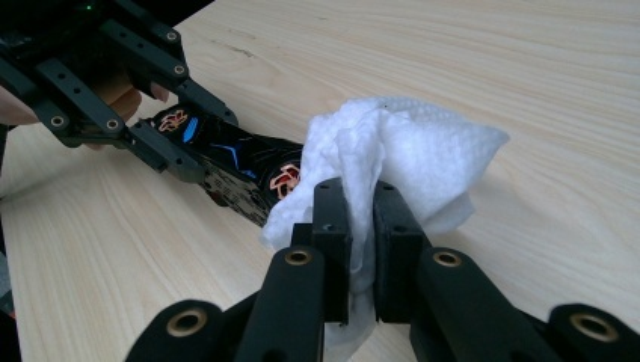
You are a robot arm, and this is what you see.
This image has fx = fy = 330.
How far from the camera would you say the point at (124, 251) is?
Around 21.4 cm.
How far from the camera would you say the crumpled white paper tissue at (408, 151) is?
Around 10.4 cm.
Estimate the camera's range to the point at (107, 208).
Around 24.7 cm.
